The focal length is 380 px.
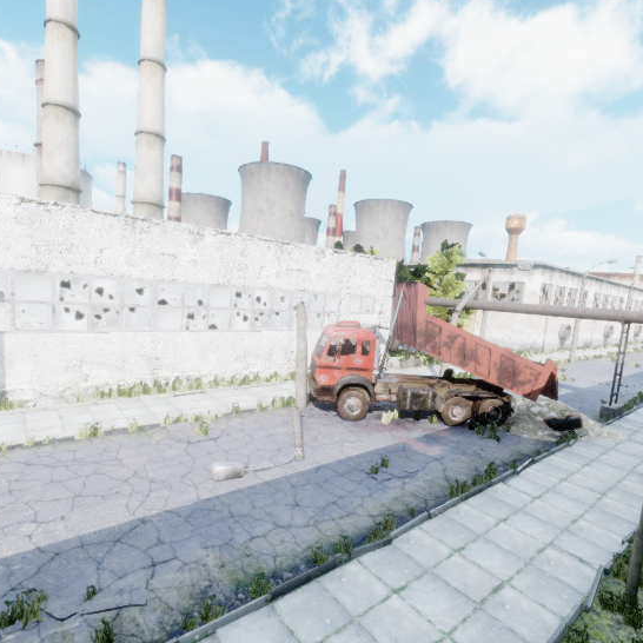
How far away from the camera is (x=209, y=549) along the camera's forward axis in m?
7.19

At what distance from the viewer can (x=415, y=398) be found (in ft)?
50.3

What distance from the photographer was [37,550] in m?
6.67

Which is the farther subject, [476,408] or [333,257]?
[333,257]

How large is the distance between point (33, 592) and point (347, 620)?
16.8 ft

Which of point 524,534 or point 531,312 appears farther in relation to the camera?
point 531,312

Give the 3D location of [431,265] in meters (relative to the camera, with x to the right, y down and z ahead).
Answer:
(8.90, -4.51, 31.36)

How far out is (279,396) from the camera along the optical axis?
18.0 metres

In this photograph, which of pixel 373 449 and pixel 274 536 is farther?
pixel 373 449

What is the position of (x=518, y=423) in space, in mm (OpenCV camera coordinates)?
(8470, 4426, 16578)

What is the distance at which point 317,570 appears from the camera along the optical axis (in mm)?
6766

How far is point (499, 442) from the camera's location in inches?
573

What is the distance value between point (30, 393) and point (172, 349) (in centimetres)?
594

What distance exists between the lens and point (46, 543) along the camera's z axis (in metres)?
6.87

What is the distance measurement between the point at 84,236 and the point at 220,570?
1442 centimetres

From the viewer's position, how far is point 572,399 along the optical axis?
74.8ft

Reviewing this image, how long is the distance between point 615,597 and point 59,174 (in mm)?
38749

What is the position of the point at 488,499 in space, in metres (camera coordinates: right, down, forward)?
(4.43, 4.79, 10.17)

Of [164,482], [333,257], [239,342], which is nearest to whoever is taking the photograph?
[164,482]

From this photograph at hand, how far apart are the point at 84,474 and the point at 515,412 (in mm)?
17046

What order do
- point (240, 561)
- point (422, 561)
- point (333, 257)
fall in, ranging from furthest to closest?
point (333, 257) → point (422, 561) → point (240, 561)

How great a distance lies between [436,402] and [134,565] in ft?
41.7

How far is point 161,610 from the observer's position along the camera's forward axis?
5.71 meters
